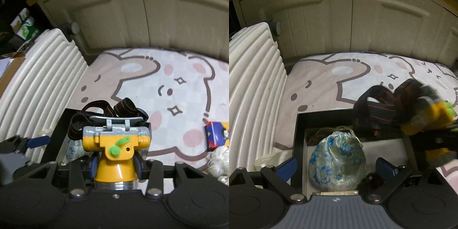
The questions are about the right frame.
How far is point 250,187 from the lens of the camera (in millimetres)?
53

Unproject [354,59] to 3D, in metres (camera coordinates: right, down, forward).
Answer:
(0.039, -0.187, 0.424)

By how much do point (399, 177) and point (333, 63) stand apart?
0.401 metres

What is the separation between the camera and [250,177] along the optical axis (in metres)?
0.064

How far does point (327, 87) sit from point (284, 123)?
0.144m

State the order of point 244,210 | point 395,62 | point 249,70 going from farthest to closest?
1. point 395,62
2. point 249,70
3. point 244,210

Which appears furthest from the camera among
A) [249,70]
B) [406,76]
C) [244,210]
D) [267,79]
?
[406,76]

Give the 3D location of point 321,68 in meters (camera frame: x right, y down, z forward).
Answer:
(-0.067, -0.145, 0.394)

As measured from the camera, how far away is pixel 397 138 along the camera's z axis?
241 mm

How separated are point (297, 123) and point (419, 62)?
0.526 metres

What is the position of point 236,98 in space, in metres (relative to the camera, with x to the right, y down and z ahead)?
(-0.155, -0.029, 0.146)

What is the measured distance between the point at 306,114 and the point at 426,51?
1.884 feet

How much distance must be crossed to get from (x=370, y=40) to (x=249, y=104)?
44.3 cm

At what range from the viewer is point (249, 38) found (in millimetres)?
168

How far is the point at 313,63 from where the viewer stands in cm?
41.5

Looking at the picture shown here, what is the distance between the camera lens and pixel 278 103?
31.1cm

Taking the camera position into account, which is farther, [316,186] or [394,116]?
[316,186]

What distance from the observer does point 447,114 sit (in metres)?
0.094

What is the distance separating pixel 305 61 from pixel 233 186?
1.482 ft

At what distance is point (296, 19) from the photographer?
1.092 feet

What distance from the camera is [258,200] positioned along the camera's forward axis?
45 mm

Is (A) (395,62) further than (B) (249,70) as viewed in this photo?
Yes
